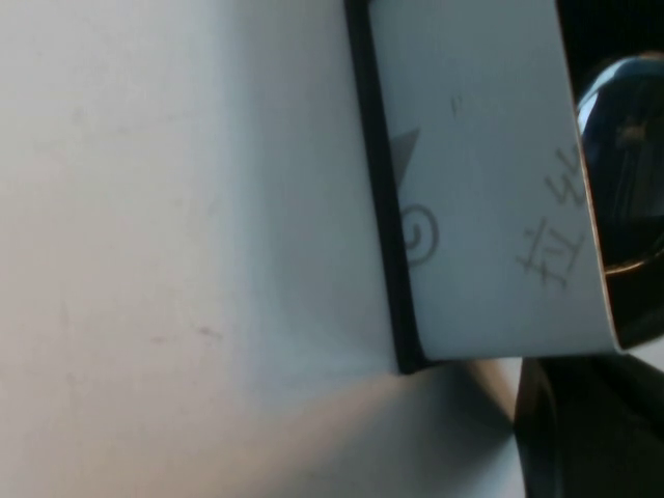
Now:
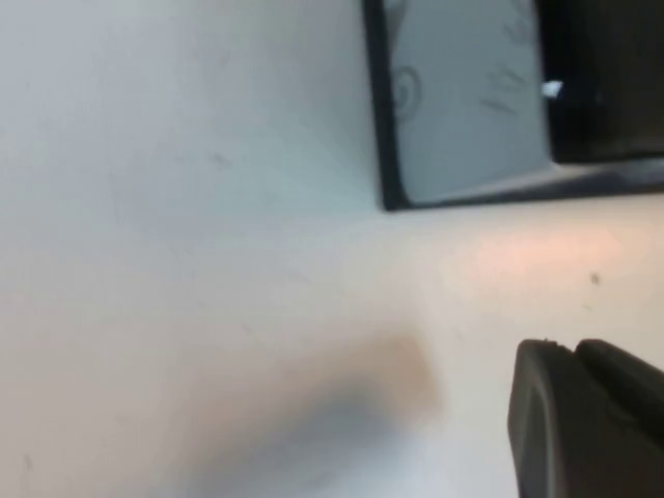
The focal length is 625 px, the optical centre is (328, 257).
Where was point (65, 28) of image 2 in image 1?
[20, 140]
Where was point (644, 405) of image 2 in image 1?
on the gripper
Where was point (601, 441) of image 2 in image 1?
on the gripper
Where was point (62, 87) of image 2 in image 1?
[14, 212]
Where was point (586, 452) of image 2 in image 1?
on the gripper
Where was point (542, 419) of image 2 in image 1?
on the gripper
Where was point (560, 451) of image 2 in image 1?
on the gripper
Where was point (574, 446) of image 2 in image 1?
on the gripper
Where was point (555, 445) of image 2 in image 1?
on the gripper
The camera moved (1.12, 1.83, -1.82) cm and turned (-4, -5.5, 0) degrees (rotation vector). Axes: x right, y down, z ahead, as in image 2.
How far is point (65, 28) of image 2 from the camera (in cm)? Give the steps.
Match in image 1: (20, 140)
Lens distortion: small
Without the rotation = (20, 140) rotated by (4, 5.5, 0) degrees = (87, 100)
Parallax in y = 100 - 28 = 72 px
Pixels from centre = 100 - 257 = -157 px
Depth = (focal length × move down - pixels from centre × move ahead) / parallax = (625 × 1.83 - (-157) × (-1.82)) / 72 = (1143.75 - 285.74) / 72 = 858.01 / 72 = 11.9 cm
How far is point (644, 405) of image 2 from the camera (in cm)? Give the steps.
Match in image 1: it moves with the camera, so can't triangulate
Depth ≈ 8.6 cm
